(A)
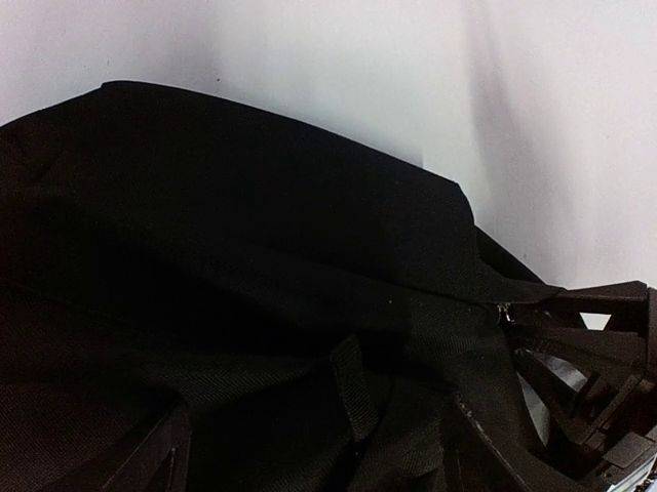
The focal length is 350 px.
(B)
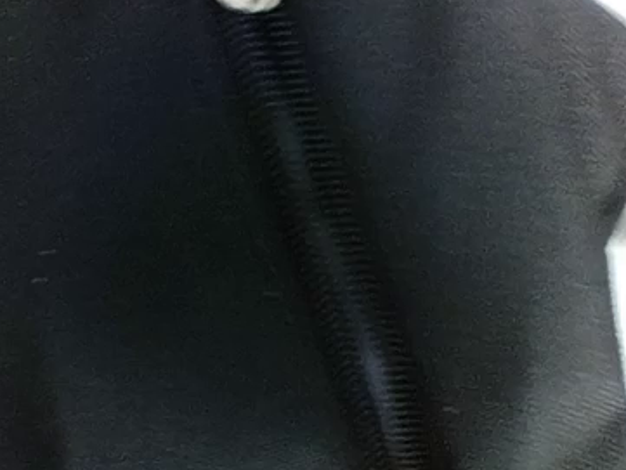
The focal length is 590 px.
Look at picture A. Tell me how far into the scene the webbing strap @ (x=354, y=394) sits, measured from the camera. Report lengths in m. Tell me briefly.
Around 0.111 metres.

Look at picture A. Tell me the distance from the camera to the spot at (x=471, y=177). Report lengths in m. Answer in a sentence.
The depth is 0.197 metres.

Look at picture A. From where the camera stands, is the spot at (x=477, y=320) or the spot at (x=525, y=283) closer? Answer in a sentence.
The spot at (x=477, y=320) is closer to the camera.

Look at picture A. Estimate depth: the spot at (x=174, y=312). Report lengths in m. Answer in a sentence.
Its depth is about 0.107 metres.

